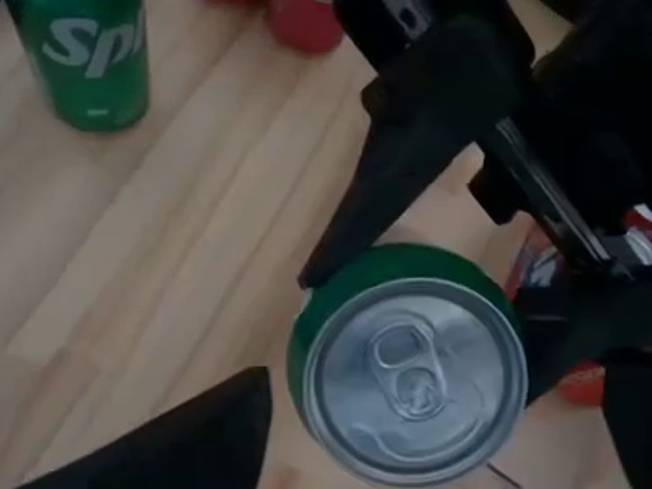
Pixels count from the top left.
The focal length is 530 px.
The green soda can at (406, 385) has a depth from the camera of 5 inches.
